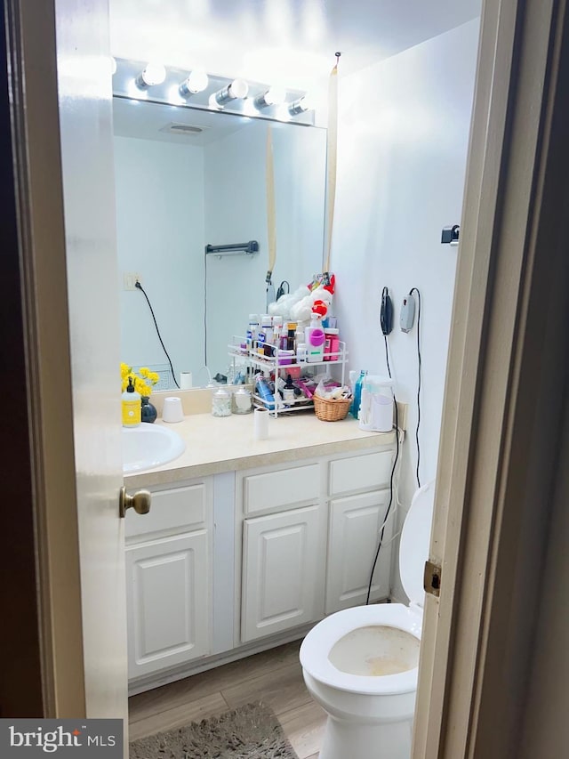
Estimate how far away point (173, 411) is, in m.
2.19
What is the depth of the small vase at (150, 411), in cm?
216.8
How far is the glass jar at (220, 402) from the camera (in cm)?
230.9
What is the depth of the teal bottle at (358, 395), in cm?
235.0
